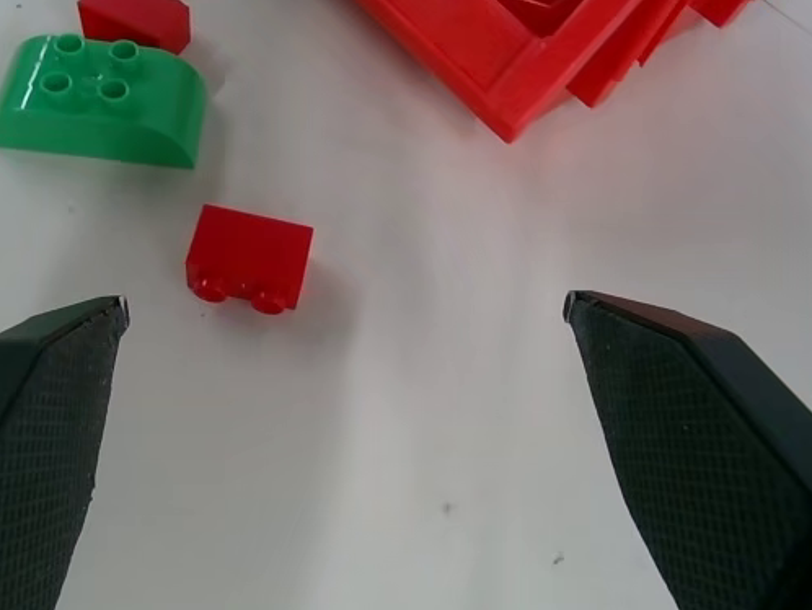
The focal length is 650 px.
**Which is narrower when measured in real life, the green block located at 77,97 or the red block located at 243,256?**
The red block

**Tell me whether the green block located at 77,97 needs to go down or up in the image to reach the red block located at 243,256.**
Down

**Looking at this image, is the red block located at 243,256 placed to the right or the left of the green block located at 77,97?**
Right

